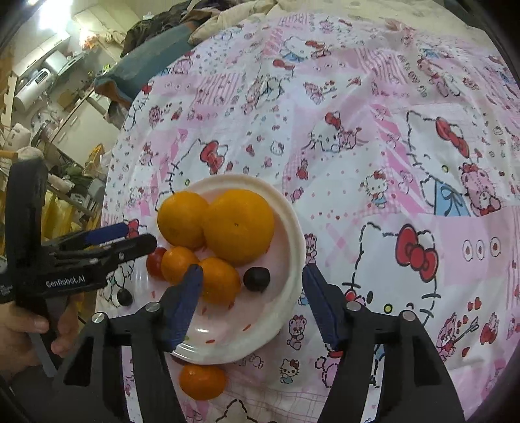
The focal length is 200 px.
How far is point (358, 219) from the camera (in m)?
0.152
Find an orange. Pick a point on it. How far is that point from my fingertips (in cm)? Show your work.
Where the fingertips would meet: at (253, 272), depth ≈ 12.9 cm
Orange: at (239, 221), depth ≈ 15.7 cm
Ahead = object depth - fingertip depth = 15.7 - 12.9 = 2.8 cm
Right of the fingertips ≈ -1.1 cm
Down from the fingertips ≈ -3.3 cm
Total distance = sqrt(ahead^2 + right^2 + down^2) = sqrt(2.8^2 + (-1.1)^2 + (-3.3)^2) = 4.5 cm
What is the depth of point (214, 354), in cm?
13.7
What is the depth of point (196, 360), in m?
0.134
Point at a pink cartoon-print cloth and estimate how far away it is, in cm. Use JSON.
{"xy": [387, 134], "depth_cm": 17.0}
